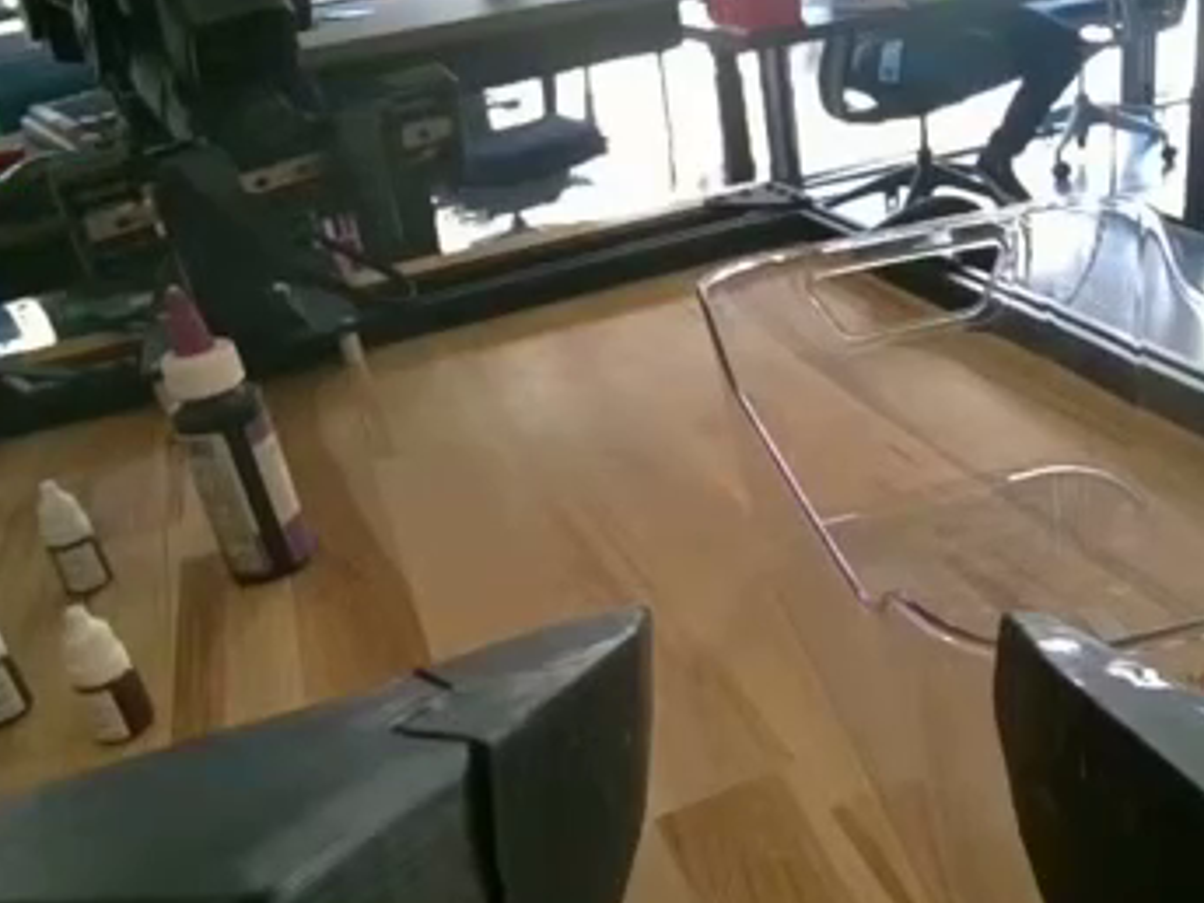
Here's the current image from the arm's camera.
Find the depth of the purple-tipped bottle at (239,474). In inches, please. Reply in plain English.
The z-distance from the camera to the purple-tipped bottle at (239,474) is 17.2 in.
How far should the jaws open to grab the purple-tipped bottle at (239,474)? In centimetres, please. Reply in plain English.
Edge to edge, the purple-tipped bottle at (239,474) spans 3.2 cm.
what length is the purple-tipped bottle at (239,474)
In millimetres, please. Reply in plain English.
The estimate for the length of the purple-tipped bottle at (239,474) is 117 mm.
